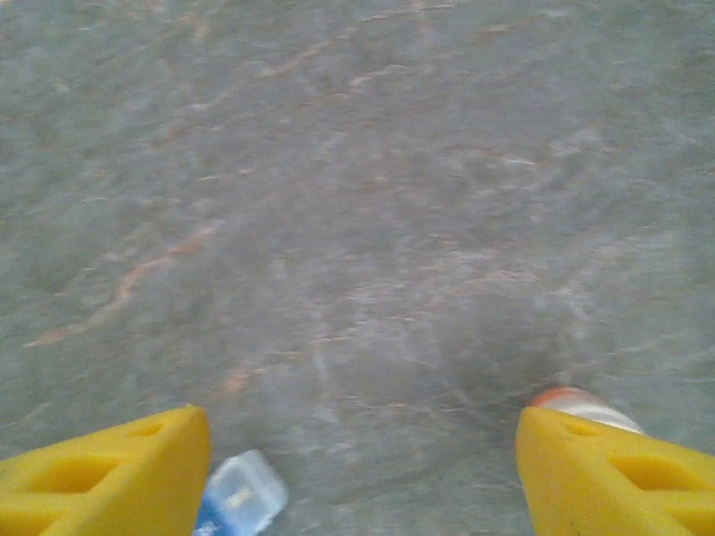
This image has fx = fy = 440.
### So which is further, the point at x=50, y=123 or the point at x=275, y=230?
The point at x=50, y=123.

### Quick one: depth of the point at x=99, y=109? Roughly is fine.
35 centimeters.

### Measure the point at x=99, y=109 to the point at x=144, y=437, straight line. Roughly is fine.
36 centimeters.

### Tell me how far into the scene the point at x=144, y=437 sits, measured from the camera. Roughly is fine.
8 centimeters.

### The point at x=593, y=484 — depth? Roughly is fine.
6 centimeters.

### Determine the distance from the point at x=593, y=484 to the point at x=0, y=345. Roughly is fine.
43 centimeters.

